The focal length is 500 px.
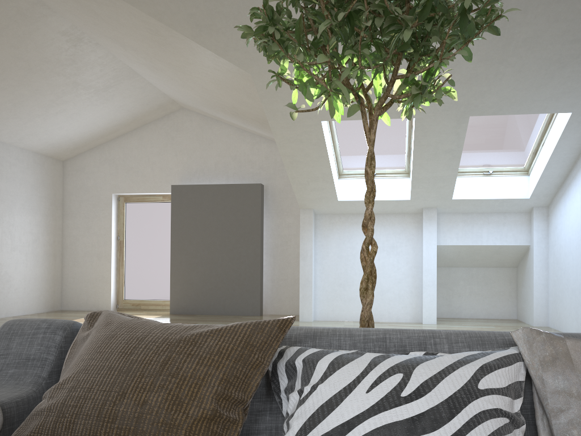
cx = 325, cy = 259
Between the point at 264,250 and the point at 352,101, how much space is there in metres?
7.05

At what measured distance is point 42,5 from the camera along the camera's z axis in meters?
5.51

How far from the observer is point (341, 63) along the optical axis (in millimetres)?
1501

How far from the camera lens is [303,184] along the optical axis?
704 centimetres

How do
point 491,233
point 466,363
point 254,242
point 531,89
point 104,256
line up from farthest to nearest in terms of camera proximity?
point 104,256
point 254,242
point 491,233
point 531,89
point 466,363

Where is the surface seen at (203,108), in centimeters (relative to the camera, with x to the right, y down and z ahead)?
(-200, -249, 828)

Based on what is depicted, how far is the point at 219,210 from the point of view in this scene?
28.3 feet

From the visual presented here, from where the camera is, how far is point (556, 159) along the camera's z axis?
6143 mm

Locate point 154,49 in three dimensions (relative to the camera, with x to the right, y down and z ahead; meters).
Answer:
(-1.90, -2.34, 5.60)

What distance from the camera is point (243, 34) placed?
1614 mm

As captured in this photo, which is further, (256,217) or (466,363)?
(256,217)

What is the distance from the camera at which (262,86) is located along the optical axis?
5.23 m

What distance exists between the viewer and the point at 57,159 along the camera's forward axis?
362 inches

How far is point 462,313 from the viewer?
8339 millimetres

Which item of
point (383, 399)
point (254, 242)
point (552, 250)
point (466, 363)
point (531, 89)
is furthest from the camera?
point (254, 242)

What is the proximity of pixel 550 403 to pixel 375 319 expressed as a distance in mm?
6776

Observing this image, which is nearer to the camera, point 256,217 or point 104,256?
point 256,217

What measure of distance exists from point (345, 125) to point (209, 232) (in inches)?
135

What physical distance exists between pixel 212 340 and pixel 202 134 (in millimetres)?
8558

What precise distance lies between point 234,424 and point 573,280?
20.2 ft

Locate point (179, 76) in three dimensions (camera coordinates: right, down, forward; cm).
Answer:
(-190, -238, 656)

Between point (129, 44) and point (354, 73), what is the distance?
17.6 ft

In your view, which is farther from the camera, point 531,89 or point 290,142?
point 290,142
